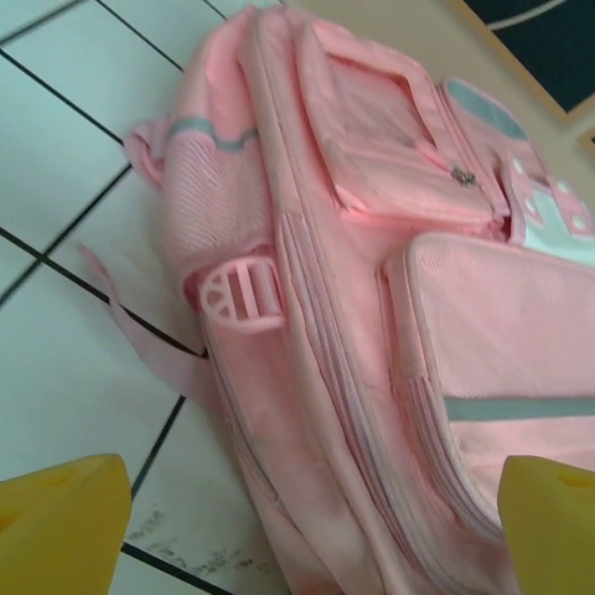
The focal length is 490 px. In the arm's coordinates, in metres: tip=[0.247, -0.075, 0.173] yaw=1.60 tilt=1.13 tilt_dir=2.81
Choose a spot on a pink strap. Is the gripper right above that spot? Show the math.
Pink strap: pixel (184, 372)
Where the gripper would land: (83, 542)
Offset right in the image ≈ 0.032 m
Offset up in the image ≈ 0.085 m
Image right, in the arm's axes = (cos(yaw), sin(yaw)) = (cos(1.60), sin(1.60)) = (-0.029, 1.000)
Image up, in the arm's axes = (-sin(yaw), cos(yaw)) = (-1.000, -0.029)
Move = offset right × image right + offset up × image up = 0.032 × (-0.029, 1.000) + 0.085 × (-1.000, -0.029) = (-0.086, 0.030) m
Target = tip + move = (0.247, -0.075) + (-0.086, 0.030) = (0.161, -0.045) m
Length of the move = √((-0.086)² + 0.030²) = 0.091 m
Lined up (within 0.02 m)? 0.091 ≥ 0.02, so no
